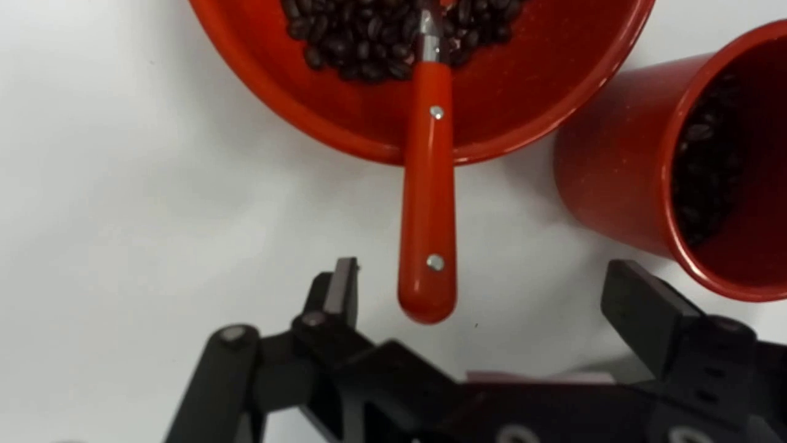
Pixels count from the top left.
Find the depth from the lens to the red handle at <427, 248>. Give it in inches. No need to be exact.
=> about 5 inches
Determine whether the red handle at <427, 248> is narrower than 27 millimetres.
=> yes
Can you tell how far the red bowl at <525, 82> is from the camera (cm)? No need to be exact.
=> about 18 centimetres
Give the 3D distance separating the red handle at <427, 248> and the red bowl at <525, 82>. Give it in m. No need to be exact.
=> about 0.09 metres
